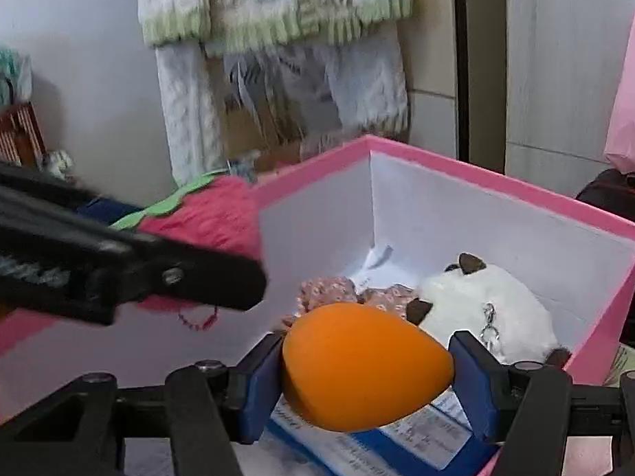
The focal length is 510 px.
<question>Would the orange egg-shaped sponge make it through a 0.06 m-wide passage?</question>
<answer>Yes</answer>
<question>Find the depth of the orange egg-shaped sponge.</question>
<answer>About 0.124 m from the camera.</answer>
